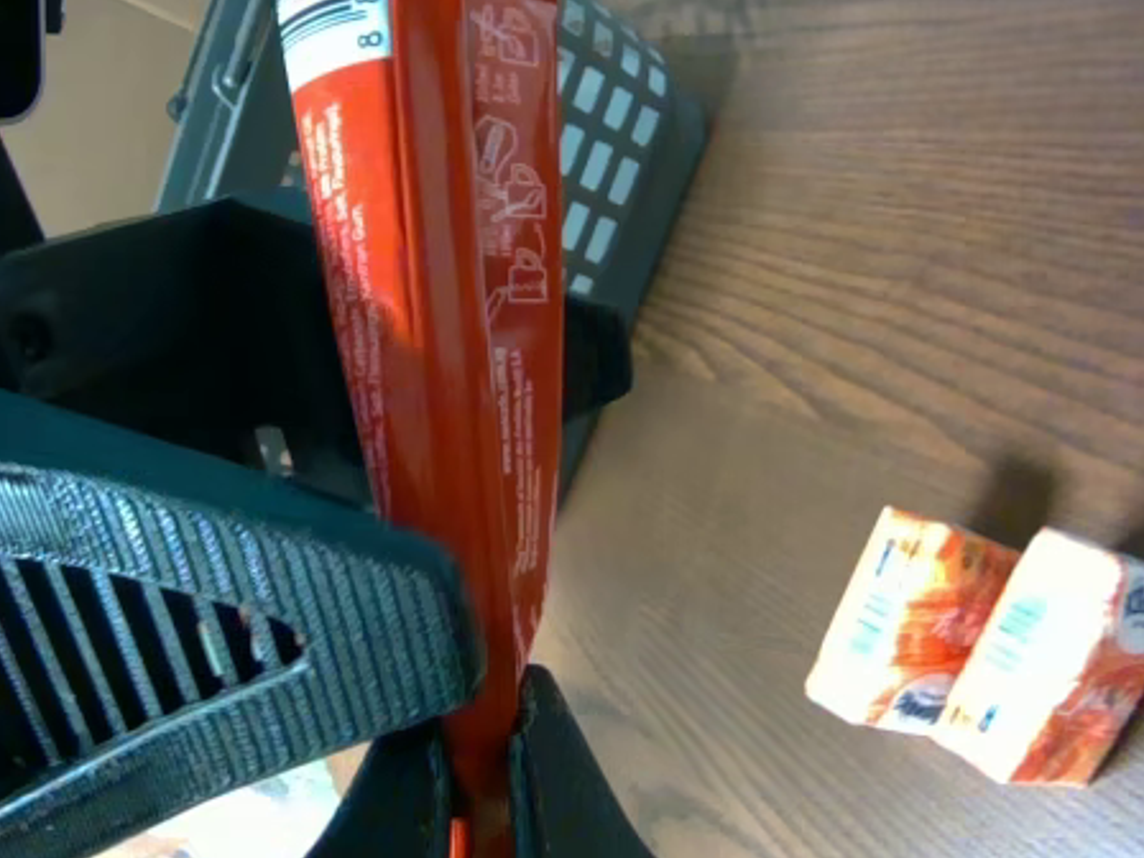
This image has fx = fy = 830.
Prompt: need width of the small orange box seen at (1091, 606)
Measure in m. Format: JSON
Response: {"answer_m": 0.049}

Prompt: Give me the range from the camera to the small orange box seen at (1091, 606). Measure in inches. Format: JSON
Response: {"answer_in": 9.1}

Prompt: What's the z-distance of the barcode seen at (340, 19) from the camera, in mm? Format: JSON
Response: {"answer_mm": 76}

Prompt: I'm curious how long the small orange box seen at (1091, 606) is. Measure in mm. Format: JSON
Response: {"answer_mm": 72}

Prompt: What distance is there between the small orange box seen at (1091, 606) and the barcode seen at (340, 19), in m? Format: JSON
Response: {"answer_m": 0.257}

